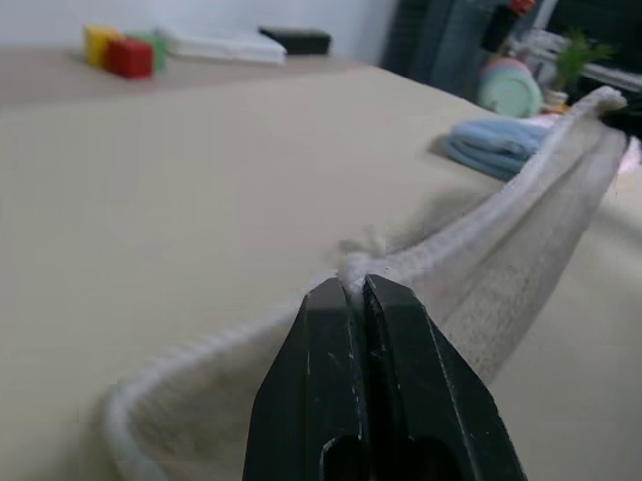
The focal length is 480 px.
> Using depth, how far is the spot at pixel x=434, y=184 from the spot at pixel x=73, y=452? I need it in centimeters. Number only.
40.7
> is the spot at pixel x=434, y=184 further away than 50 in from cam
no
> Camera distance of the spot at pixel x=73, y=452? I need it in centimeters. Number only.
17.0
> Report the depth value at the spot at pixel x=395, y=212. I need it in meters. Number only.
0.410
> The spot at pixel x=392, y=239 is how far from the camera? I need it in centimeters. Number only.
36.4
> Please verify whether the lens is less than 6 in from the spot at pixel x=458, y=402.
yes
